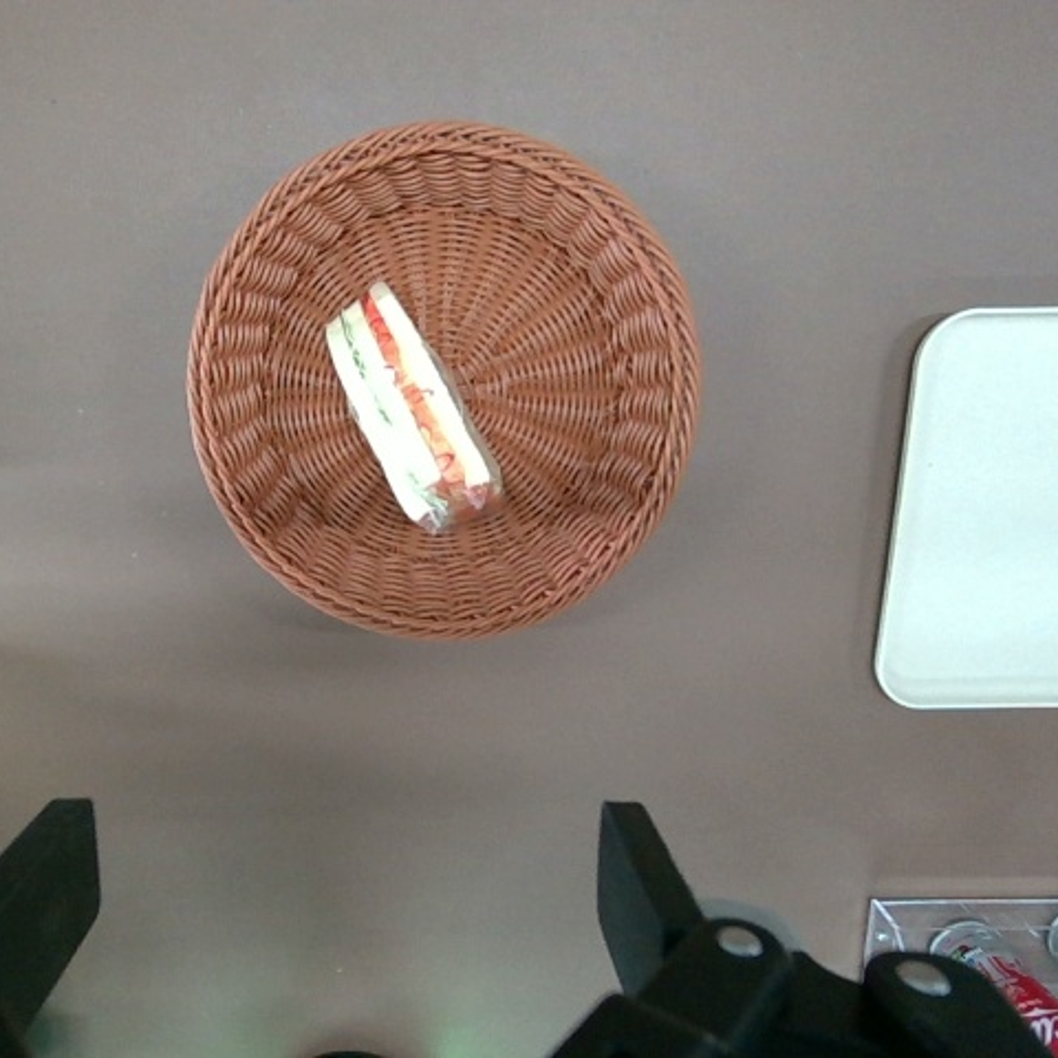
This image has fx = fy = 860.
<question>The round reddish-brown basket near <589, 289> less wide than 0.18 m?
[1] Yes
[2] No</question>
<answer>2</answer>
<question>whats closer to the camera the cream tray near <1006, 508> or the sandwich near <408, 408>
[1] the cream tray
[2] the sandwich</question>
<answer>2</answer>
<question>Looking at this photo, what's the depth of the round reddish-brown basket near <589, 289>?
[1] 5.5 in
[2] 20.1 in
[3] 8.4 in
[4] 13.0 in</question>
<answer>2</answer>
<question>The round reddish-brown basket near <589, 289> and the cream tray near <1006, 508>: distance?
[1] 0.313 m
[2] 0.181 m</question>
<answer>1</answer>
